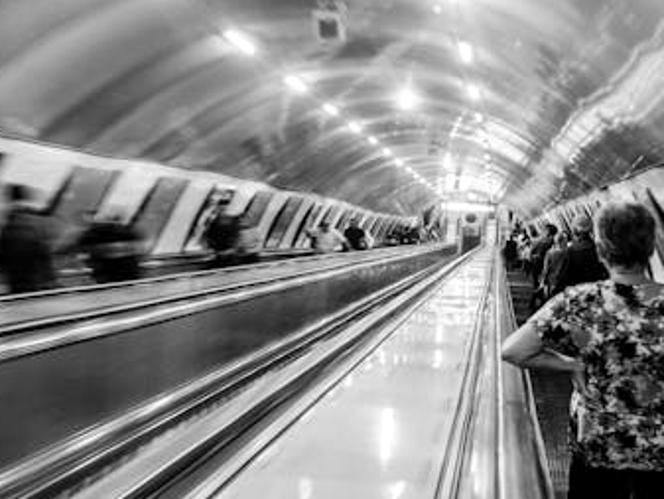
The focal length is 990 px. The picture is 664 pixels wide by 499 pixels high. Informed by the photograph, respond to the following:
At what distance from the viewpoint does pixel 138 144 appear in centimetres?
1792

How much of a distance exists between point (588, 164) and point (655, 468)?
15463 mm

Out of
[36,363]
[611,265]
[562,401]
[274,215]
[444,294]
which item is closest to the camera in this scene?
[611,265]

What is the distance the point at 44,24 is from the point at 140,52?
2.65 metres

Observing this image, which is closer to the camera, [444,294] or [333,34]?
[333,34]

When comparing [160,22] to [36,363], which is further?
[160,22]

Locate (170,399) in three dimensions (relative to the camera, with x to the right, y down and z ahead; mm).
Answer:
(-1137, 1055, 6875)

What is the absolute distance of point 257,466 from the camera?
4601 mm

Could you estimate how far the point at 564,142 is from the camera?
772 inches

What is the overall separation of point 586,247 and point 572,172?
1431 centimetres

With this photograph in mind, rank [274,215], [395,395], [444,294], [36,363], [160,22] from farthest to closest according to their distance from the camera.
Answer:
1. [274,215]
2. [444,294]
3. [160,22]
4. [395,395]
5. [36,363]

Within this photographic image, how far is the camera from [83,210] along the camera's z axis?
1765 centimetres

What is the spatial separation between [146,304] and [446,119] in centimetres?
1957

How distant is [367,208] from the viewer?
49.7 m

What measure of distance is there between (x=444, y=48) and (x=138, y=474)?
12410 millimetres

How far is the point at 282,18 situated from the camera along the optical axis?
14386 mm

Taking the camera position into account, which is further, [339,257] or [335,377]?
[339,257]

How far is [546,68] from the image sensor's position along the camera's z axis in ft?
46.1

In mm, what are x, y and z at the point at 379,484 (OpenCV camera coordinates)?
(196, 1024, 4405)

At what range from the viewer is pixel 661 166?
13.0m

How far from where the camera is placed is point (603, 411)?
405 centimetres

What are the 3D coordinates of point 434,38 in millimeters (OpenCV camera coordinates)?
(1487, -3159, 15268)

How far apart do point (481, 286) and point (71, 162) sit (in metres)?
7.93
